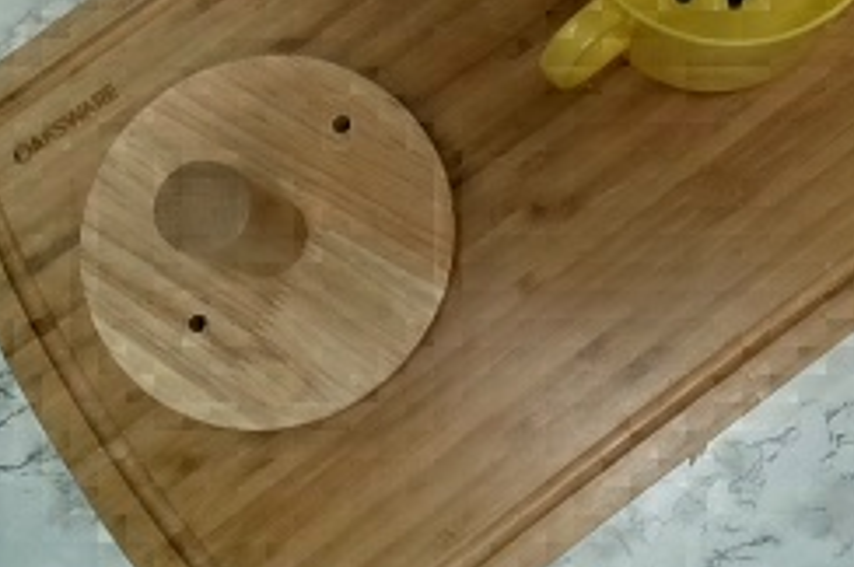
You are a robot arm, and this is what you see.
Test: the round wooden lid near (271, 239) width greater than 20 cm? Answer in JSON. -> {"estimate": false}
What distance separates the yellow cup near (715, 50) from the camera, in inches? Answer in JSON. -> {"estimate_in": 14.6}
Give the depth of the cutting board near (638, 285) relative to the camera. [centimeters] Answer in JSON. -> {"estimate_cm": 42.3}
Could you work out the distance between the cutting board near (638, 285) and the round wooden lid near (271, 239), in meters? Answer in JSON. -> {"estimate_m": 0.143}
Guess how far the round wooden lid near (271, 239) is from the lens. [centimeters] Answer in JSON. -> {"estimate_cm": 37.1}
